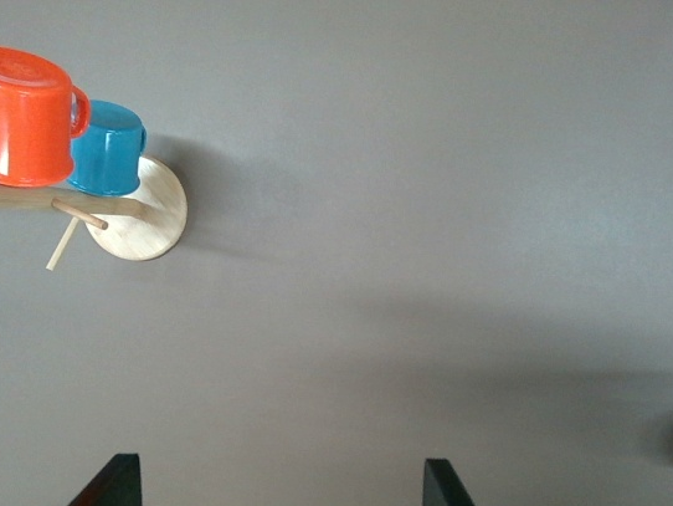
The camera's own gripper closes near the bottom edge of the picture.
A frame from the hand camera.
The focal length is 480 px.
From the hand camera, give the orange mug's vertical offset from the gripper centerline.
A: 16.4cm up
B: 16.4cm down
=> A
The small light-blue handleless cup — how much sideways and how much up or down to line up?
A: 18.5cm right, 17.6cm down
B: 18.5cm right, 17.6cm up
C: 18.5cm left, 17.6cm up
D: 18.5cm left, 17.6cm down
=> C
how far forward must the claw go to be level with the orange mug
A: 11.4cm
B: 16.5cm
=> B
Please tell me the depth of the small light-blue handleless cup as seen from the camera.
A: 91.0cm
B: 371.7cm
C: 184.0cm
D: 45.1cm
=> D
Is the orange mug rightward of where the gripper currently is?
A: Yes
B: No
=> B
